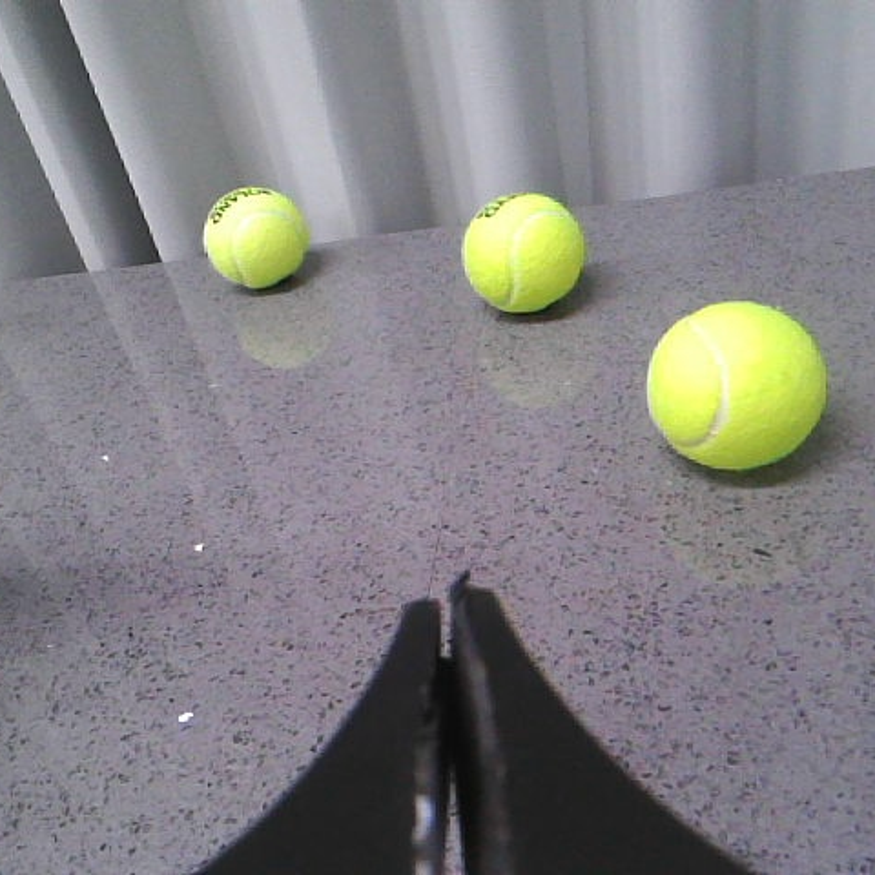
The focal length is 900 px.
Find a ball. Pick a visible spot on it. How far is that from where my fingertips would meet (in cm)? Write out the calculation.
Where the fingertips would meet: pixel (458, 662), depth: about 11.7 cm
Ball: pixel (735, 372), depth: about 33.3 cm
Ahead = object depth - fingertip depth = 33.3 - 11.7 = 21.6 cm
Right of the fingertips: about 10.8 cm
Down from the fingertips: about -4.8 cm
Distance = sqrt(ahead^2 + right^2 + down^2) = sqrt(21.6^2 + 10.8^2 + (-4.8)^2) = 24.6 cm
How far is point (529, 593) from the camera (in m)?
0.332
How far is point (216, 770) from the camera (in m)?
0.293
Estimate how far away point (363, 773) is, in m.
0.075
